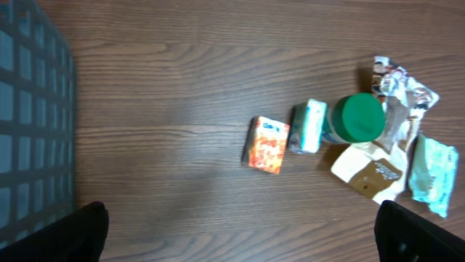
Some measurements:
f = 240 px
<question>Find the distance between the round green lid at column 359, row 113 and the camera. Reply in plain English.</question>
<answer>The distance from the camera to the round green lid at column 359, row 113 is 306 mm.</answer>
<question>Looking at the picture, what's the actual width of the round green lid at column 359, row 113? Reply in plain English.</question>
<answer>Measured across, the round green lid at column 359, row 113 comes to 68 mm.</answer>
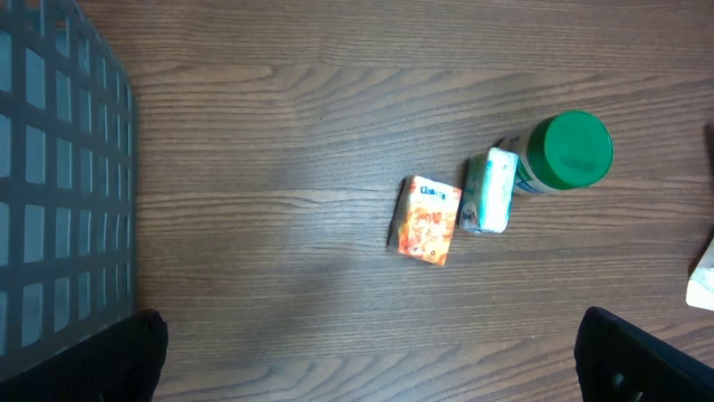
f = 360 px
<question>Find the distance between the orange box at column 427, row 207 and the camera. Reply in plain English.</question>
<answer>The distance from the camera to the orange box at column 427, row 207 is 336 mm.</answer>
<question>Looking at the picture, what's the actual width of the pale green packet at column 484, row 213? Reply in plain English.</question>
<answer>Measured across, the pale green packet at column 484, row 213 comes to 44 mm.</answer>
